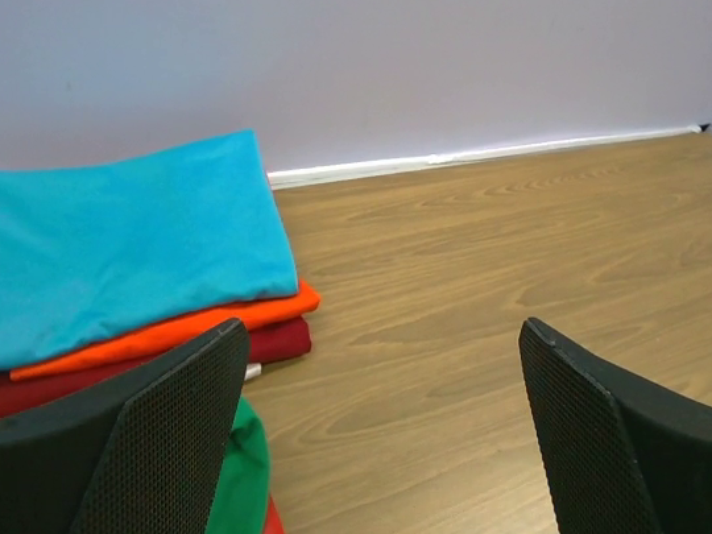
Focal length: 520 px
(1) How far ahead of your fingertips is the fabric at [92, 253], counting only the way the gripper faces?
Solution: 0.198 metres
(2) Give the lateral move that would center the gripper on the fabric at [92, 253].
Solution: 0.250 metres to the left
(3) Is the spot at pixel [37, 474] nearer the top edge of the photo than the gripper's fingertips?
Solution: no
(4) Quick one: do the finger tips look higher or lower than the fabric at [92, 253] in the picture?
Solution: lower
